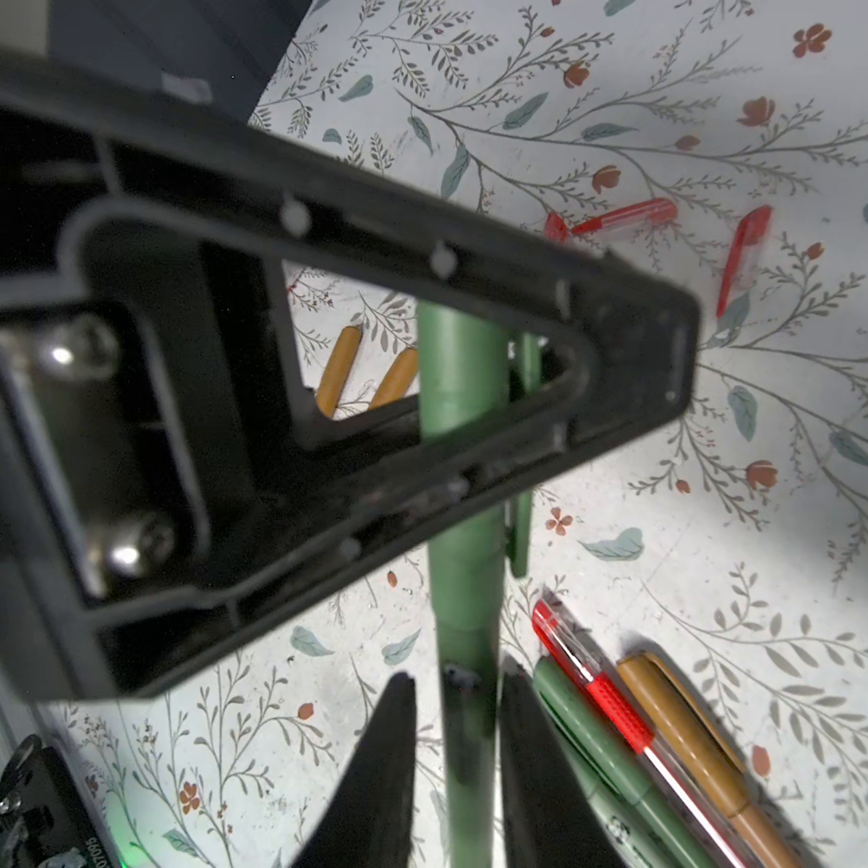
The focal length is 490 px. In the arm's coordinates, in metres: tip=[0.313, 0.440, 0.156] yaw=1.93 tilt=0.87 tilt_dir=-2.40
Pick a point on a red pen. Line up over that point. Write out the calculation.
Red pen: at (573, 652)
Going straight down, the gripper lands at: (465, 703)
Offset right in the picture ~ -0.008 m (measured parallel to the ground, though from here the point appears right of the landing spot)
Offset up in the picture ~ -0.002 m
Picture right, in the arm's axes = (cos(yaw), sin(yaw)) = (cos(1.93), sin(1.93)) = (-0.352, 0.936)
Picture up, in the arm's axes = (-sin(yaw), cos(yaw)) = (-0.936, -0.352)
Move = offset right * picture right + offset up * picture up = -0.008 * (-0.352, 0.936) + (-0.002) * (-0.936, -0.352) = (0.005, -0.007) m
Target = tip + move = (0.313, 0.440) + (0.005, -0.007) = (0.318, 0.433) m
Length of the move = sqrt(0.005**2 + (-0.007)**2) = 0.009 m
Lined up before the move (within 0.02 m)? 0.009 < 0.02, so yes
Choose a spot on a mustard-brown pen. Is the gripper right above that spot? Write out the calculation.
Mustard-brown pen: at (713, 764)
Going straight down, the gripper lands at: (465, 703)
Offset right in the picture ~ 0.042 m
Offset up in the picture ~ -0.035 m
Picture right, in the arm's axes = (cos(yaw), sin(yaw)) = (cos(1.93), sin(1.93)) = (-0.352, 0.936)
Picture up, in the arm's axes = (-sin(yaw), cos(yaw)) = (-0.936, -0.352)
Move = offset right * picture right + offset up * picture up = 0.042 * (-0.352, 0.936) + (-0.035) * (-0.936, -0.352) = (0.018, 0.052) m
Target = tip + move = (0.313, 0.440) + (0.018, 0.052) = (0.331, 0.492) m
Length of the move = sqrt(0.018**2 + 0.052**2) = 0.055 m
Lined up (within 0.02 m)? 0.055 >= 0.02, so no
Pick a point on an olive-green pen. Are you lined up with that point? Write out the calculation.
Olive-green pen: at (631, 782)
Going straight down, the gripper lands at: (465, 703)
Offset right in the picture ~ 0.012 m
Offset up in the picture ~ -0.044 m
Picture right, in the arm's axes = (cos(yaw), sin(yaw)) = (cos(1.93), sin(1.93)) = (-0.352, 0.936)
Picture up, in the arm's axes = (-sin(yaw), cos(yaw)) = (-0.936, -0.352)
Move = offset right * picture right + offset up * picture up = 0.012 * (-0.352, 0.936) + (-0.044) * (-0.936, -0.352) = (0.037, 0.027) m
Target = tip + move = (0.313, 0.440) + (0.037, 0.027) = (0.350, 0.467) m
Length of the move = sqrt(0.037**2 + 0.027**2) = 0.046 m
Lined up (within 0.02 m)? 0.046 >= 0.02, so no
